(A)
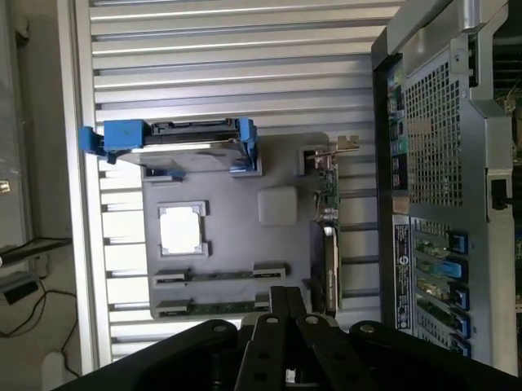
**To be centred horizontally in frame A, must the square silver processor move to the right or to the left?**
right

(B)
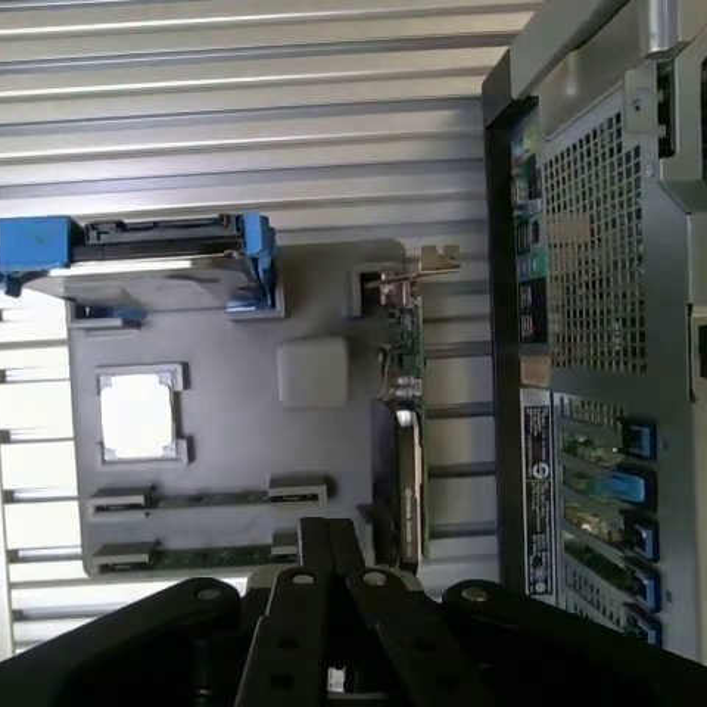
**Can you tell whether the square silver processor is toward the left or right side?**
left

